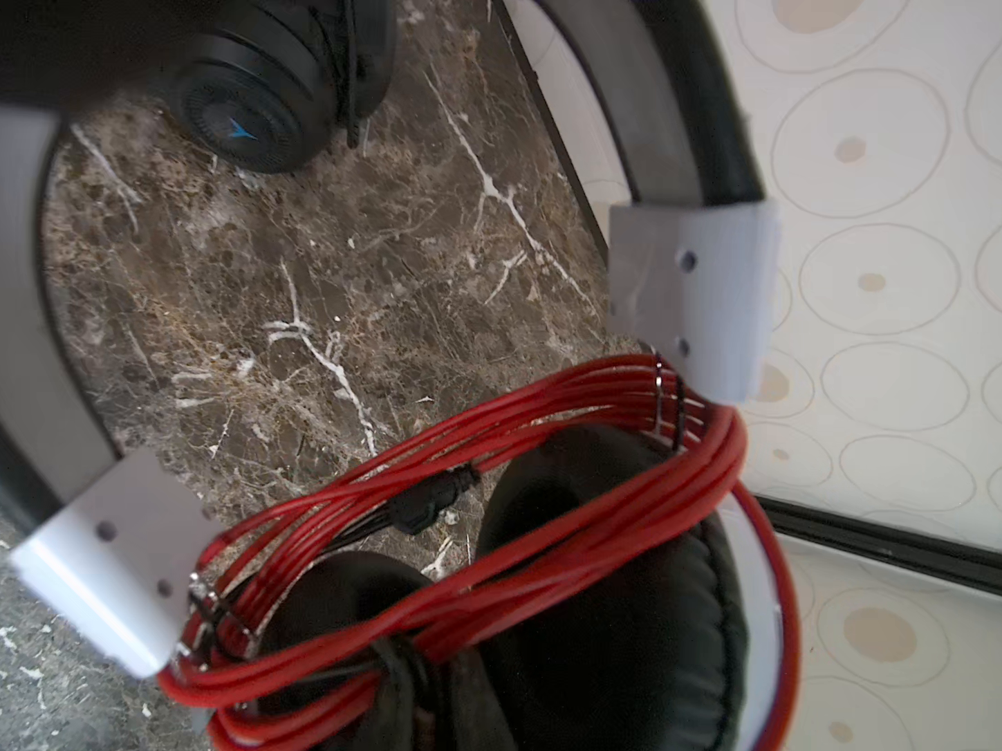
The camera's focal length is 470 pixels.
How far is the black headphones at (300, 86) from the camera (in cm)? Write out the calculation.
True span ≈ 12.5 cm
Endpoints: (166, 86), (388, 86)
Apparent span = 388 − 166 = 222 px
Distance from the camera = focal length × true span ÷ apparent span = 470 × 12.5 ÷ 222 = 26.5 cm
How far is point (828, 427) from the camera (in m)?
0.514
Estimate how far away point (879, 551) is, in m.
0.536
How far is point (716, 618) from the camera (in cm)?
8.9
